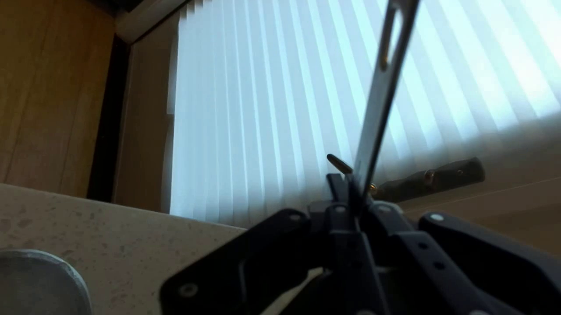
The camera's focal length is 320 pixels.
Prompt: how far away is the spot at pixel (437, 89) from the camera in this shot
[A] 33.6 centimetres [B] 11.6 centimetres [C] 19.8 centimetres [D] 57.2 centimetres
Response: [D]

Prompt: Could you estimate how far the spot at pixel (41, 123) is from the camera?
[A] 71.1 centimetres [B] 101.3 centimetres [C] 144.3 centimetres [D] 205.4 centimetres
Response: [B]

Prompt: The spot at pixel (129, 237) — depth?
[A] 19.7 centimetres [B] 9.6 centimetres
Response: [A]

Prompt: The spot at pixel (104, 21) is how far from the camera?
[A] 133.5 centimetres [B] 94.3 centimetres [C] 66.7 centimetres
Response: [A]

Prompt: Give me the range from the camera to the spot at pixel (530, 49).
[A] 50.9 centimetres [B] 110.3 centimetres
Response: [A]

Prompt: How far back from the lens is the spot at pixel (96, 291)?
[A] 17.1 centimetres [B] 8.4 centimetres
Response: [A]

